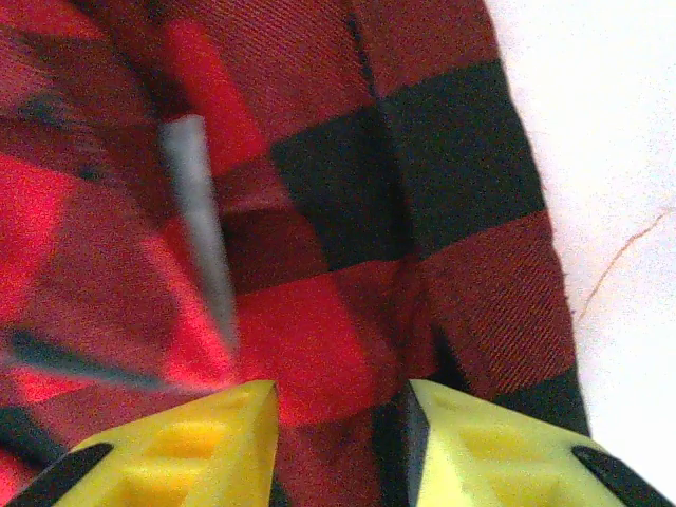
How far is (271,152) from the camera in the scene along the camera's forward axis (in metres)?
0.10

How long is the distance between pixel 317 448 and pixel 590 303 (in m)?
0.08

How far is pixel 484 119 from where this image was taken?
0.10m

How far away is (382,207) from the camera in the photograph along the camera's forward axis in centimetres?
10.6

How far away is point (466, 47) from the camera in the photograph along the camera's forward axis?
9.7cm

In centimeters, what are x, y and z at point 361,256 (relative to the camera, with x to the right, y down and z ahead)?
(0.7, 0.1, 11.0)

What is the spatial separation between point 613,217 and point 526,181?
0.03 meters

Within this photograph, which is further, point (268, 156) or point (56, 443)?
point (56, 443)

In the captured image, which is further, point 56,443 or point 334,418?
point 56,443

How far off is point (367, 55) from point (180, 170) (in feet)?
0.17

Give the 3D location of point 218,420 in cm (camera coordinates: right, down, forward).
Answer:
(-2.0, 2.9, 7.2)

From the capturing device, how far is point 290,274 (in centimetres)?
11.2

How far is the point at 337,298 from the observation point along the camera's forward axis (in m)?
0.11

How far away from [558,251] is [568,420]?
0.04 meters

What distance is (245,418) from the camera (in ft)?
0.24

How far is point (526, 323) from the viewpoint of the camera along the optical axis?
10.2cm

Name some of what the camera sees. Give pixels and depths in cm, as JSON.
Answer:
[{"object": "flannel shirt", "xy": [316, 211], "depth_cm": 10.7}]

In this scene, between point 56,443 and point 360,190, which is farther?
point 56,443
